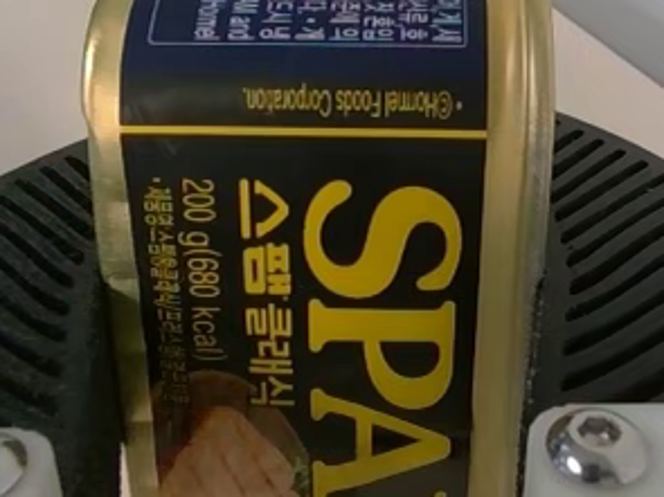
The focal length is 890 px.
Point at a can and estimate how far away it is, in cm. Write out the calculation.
Location: (320, 118)
Endpoints: (109, 288), (536, 288)
Apparent size = 536 - 109 = 427 px
Real size: about 4.4 cm
Depth = focal length * real size / apparent size = 890 * 4.4 / 427 = 9.2 cm
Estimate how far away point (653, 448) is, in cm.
6.2
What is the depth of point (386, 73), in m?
0.085
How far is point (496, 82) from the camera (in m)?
0.085
